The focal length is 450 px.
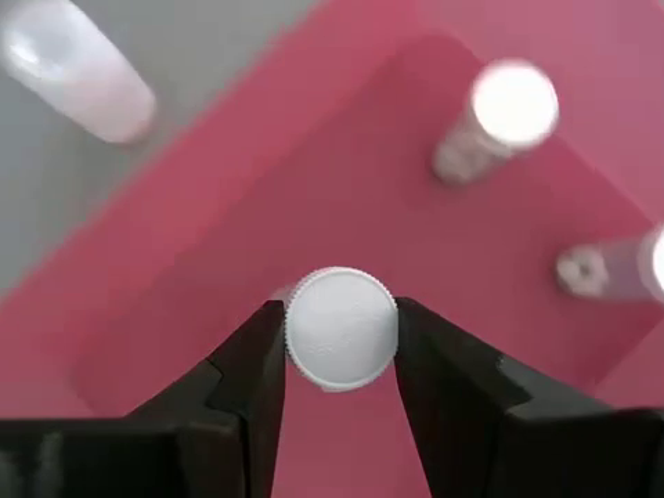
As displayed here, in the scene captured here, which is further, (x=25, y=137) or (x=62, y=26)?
(x=25, y=137)

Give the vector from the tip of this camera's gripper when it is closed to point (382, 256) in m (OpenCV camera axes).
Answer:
(0.017, -0.015, 0.080)

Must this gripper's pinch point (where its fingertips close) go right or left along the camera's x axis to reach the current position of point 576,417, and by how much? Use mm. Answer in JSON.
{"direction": "right", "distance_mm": 21}

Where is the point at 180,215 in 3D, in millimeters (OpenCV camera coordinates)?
(-66, -15, 192)

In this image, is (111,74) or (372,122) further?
(372,122)

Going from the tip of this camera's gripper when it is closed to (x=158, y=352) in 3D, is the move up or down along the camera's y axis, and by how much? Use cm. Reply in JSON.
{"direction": "down", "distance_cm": 2.6}

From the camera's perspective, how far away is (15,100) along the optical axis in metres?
0.20

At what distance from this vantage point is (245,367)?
0.232 feet

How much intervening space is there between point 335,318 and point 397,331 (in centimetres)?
1.3

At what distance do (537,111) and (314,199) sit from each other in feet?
0.30

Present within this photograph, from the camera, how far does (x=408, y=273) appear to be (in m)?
0.19

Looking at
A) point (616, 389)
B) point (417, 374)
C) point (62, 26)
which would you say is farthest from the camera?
point (616, 389)

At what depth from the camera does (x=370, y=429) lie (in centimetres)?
18.2

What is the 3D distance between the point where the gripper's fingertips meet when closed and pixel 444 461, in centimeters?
4.0

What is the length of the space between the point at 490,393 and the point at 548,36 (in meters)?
0.19

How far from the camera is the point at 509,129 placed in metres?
0.13

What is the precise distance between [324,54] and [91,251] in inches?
5.30

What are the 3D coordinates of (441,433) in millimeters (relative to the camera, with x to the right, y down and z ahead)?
(19, 32, 79)

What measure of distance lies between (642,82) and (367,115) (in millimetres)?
118

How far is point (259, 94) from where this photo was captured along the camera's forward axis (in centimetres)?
19.9

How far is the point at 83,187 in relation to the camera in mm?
195

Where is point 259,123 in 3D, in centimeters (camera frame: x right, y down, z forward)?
(-3.2, -5.5, 19.7)

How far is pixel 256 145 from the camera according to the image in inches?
7.71

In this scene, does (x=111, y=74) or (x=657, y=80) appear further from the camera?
(x=657, y=80)

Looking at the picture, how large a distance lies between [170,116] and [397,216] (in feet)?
0.36

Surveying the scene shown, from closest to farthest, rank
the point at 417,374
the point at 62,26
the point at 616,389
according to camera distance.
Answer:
the point at 417,374, the point at 62,26, the point at 616,389

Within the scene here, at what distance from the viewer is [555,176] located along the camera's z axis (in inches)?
7.63
